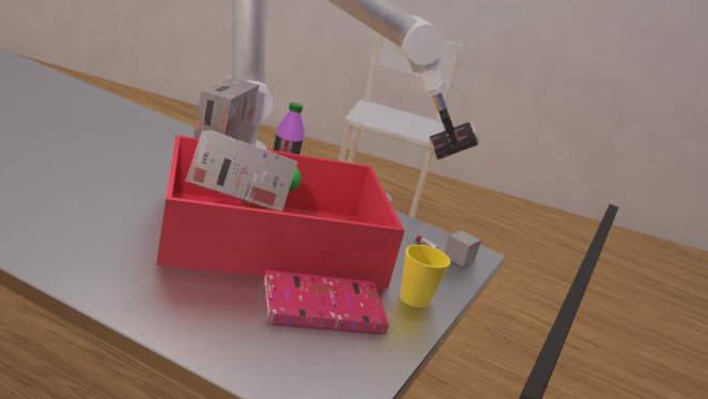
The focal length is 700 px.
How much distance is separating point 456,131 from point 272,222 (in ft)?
2.552

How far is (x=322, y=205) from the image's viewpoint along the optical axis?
1.497m

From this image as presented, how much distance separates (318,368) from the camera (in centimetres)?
100.6

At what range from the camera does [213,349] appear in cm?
99.5

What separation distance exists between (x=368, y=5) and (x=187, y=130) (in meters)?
0.552

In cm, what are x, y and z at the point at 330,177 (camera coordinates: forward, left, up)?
(147.2, 5.0, 4.7)

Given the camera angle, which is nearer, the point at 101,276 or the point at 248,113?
the point at 101,276

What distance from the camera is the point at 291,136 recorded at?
5.074 feet

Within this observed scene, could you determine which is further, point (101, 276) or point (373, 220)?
point (373, 220)

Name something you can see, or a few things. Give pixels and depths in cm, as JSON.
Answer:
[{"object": "can", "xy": [445, 145], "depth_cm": 180.1}, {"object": "cube", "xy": [461, 248], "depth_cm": 141.2}, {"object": "cup", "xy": [422, 276], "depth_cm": 119.4}, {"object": "book", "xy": [323, 302], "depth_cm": 114.0}]

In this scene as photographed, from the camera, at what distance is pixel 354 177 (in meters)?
1.482

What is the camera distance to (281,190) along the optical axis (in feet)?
4.198

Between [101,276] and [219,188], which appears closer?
[101,276]

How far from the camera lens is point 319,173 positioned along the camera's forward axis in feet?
4.807

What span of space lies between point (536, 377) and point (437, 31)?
1094 mm

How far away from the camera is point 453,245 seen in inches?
56.04

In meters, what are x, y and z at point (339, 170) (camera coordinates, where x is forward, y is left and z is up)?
(1.470, 0.030, 0.060)

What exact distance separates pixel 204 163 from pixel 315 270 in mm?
264
